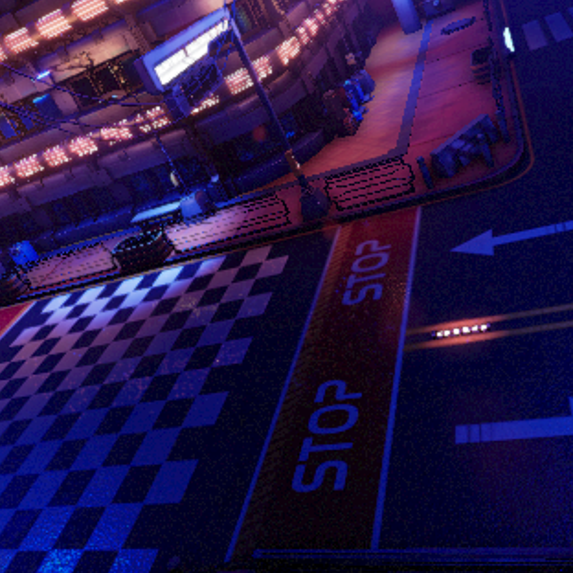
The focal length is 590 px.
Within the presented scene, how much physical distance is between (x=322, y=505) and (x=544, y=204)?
911 cm

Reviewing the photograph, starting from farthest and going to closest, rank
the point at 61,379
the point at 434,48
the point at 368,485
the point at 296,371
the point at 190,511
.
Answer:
the point at 434,48, the point at 61,379, the point at 296,371, the point at 190,511, the point at 368,485

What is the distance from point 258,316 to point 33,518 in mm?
6705

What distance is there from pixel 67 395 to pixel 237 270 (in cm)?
602

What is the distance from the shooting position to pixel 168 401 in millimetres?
15126

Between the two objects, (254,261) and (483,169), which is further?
(254,261)

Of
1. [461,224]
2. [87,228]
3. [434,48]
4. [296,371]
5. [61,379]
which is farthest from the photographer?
[434,48]

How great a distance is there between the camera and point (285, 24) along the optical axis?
22.3m

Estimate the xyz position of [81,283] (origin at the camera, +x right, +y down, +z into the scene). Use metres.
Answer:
(-8.06, -0.30, 23.62)

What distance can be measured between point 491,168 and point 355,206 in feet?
14.1

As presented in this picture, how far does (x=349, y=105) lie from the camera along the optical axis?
24.3 m

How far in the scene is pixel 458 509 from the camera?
31.7 feet

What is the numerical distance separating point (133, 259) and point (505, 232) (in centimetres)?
1358

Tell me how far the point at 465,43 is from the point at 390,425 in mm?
23436

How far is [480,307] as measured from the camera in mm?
12850

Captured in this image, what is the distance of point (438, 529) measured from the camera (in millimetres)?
9565

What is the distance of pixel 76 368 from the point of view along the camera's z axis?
1851 cm

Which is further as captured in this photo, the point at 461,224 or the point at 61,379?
the point at 61,379

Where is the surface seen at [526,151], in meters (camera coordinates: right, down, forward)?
(7.24, -4.14, 17.23)

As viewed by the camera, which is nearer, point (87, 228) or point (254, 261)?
point (254, 261)

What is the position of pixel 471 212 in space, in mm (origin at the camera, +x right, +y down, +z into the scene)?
(5044, -2118, 15907)

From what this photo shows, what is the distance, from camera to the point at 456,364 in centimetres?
1191

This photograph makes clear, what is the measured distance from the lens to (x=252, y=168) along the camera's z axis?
23742 mm
